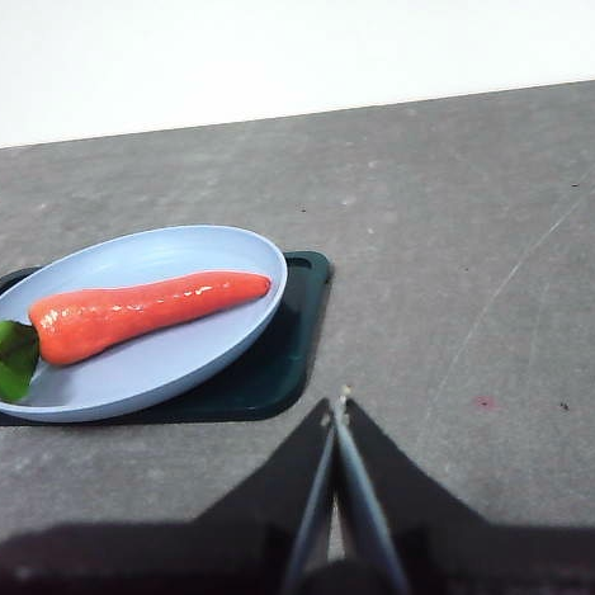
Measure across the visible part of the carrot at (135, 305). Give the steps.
Actual size ≈ 12.0 cm
Opposite edges: (39, 336), (242, 272)
Apparent size = √((242 − 39)² + (336 − 272)²) = 213 px
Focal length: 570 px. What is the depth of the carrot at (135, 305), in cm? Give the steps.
Depth = focal length × actual size ÷ apparent size = 570 × 12.0 ÷ 213 = 32.1 cm
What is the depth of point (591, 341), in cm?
31.0
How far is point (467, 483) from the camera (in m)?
0.249
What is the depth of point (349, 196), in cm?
51.4
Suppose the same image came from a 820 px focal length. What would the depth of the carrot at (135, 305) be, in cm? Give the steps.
Depth = focal length × actual size ÷ apparent size = 820 × 12.0 ÷ 213 = 46.2 cm
